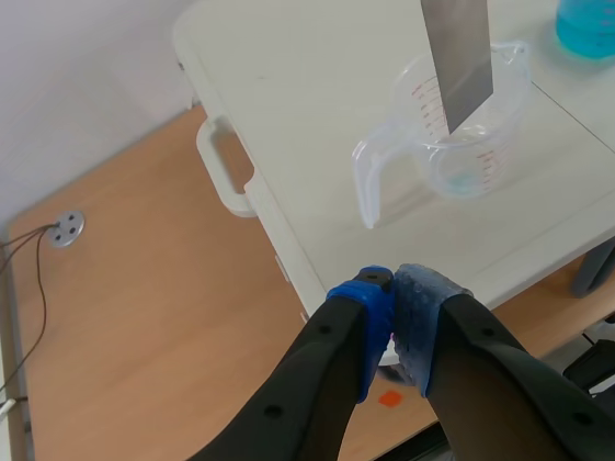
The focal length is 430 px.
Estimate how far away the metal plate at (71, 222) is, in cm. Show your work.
Real span ≈ 7.4 cm
Opposite edges: (51, 243), (81, 213)
Span in pixels = √((81 − 51)² + (243 − 213)²) = 42 px
Distance = focal length × real span / span in pixels = 430 × 7.4 / 42 = 75.8 cm
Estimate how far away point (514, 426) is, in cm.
7.3
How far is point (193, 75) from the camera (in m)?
0.495
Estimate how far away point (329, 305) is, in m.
0.103
